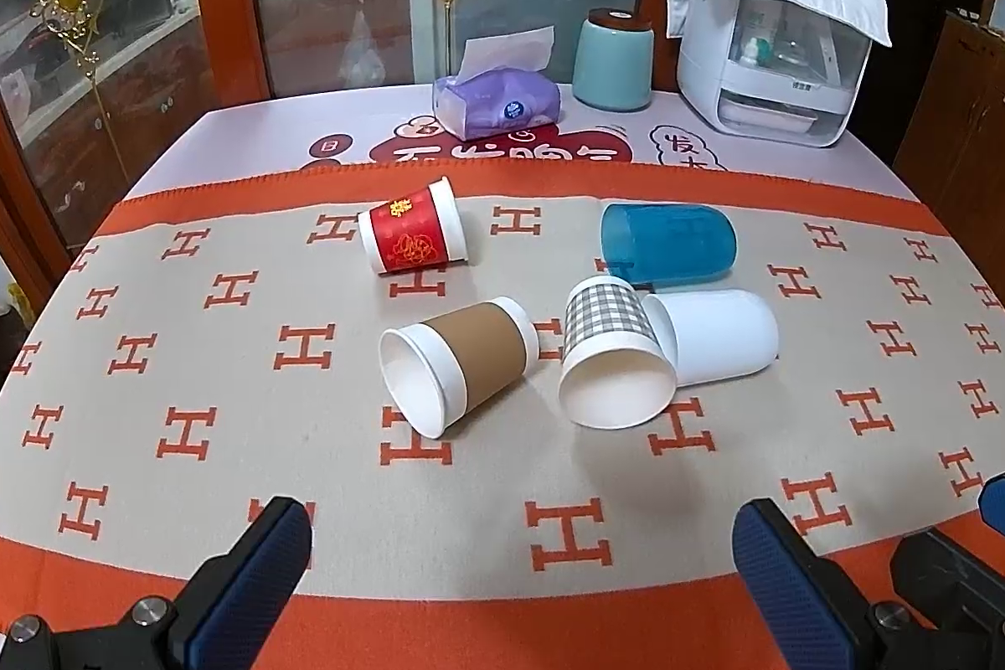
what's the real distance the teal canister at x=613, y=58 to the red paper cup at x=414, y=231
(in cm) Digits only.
42.2

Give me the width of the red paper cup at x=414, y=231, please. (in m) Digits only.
0.077

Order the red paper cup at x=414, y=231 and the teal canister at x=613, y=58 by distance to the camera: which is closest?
red paper cup

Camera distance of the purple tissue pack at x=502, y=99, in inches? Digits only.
22.0

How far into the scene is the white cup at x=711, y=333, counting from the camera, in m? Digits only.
0.322

